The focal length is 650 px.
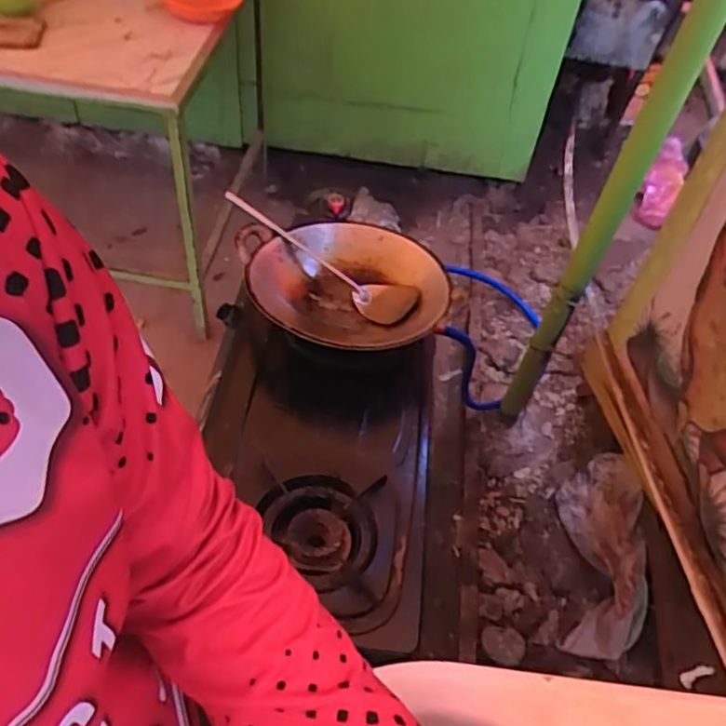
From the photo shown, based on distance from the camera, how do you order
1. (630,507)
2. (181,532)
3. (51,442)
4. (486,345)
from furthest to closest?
(486,345) > (630,507) > (181,532) > (51,442)

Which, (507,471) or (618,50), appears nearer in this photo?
(507,471)

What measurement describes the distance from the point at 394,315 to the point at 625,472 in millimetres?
731

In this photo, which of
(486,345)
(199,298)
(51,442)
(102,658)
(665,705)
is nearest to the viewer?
(51,442)

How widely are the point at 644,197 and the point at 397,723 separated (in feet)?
6.785

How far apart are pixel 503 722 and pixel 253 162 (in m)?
1.713

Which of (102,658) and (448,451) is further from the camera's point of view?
(448,451)

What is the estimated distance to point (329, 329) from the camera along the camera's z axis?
39.93 inches

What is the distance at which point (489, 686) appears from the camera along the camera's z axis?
0.431 metres

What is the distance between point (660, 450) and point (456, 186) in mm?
1240

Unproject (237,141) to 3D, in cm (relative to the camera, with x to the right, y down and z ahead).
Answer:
(-36.0, -63.8, 185.8)

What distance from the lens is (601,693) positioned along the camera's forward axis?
42.4 centimetres

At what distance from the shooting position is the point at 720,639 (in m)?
0.757

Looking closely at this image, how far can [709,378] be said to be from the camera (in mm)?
857

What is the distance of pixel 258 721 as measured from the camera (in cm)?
36.6

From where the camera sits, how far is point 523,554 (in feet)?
5.057

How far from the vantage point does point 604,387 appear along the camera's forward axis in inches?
45.42

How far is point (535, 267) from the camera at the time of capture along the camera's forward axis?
79.71 inches

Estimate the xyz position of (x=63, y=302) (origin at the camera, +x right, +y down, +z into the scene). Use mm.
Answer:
(-109, -22, 236)

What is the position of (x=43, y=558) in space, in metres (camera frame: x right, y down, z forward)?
(-0.114, 0.070, 0.230)

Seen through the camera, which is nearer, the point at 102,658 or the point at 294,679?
the point at 102,658

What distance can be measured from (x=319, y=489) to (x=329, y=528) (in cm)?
5.5

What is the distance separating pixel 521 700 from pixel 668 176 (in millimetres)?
1950
